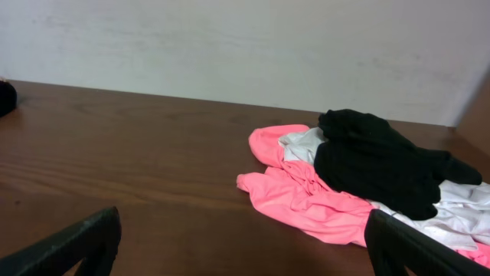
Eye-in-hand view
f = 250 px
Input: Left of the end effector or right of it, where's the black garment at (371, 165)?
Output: Looks like right.
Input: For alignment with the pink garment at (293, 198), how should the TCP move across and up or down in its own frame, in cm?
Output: To center the pink garment at (293, 198) on the tool axis, the gripper moves 6.5 centimetres to the right and 13.5 centimetres down.
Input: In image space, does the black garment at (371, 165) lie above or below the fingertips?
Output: The black garment at (371, 165) appears above the fingertips in the image.
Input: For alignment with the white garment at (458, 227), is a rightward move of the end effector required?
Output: yes
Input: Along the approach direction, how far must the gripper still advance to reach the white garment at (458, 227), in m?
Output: Around 0.141 metres forward.
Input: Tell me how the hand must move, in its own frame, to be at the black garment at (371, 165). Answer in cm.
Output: It's 16.4 centimetres to the right, 9.4 centimetres down and 20.3 centimetres forward.
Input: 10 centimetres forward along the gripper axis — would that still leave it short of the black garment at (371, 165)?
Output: yes
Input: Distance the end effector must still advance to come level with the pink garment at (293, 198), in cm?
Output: It's 18.9 centimetres.
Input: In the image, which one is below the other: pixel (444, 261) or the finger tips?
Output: In the image, pixel (444, 261) is below the finger tips.
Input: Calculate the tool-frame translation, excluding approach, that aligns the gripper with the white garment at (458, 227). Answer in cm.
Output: Aligning the claw with the white garment at (458, 227) in the end effector's frame takes 24.3 centimetres to the right and 13.8 centimetres down.
